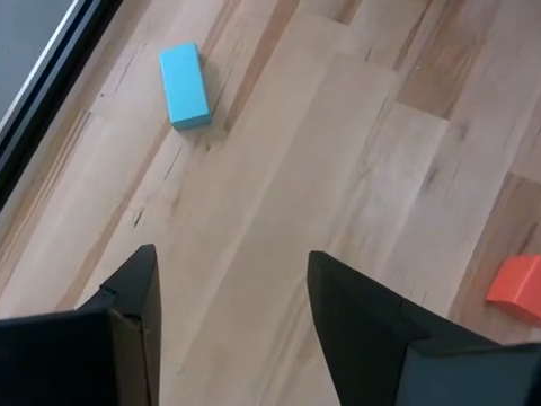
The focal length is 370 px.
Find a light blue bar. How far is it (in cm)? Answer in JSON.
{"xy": [184, 84], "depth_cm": 26.4}
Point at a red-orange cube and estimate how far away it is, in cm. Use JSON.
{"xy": [538, 289], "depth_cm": 18.7}
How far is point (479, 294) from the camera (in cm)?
21.6
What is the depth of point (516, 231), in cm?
22.0
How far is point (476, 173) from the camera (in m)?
0.231
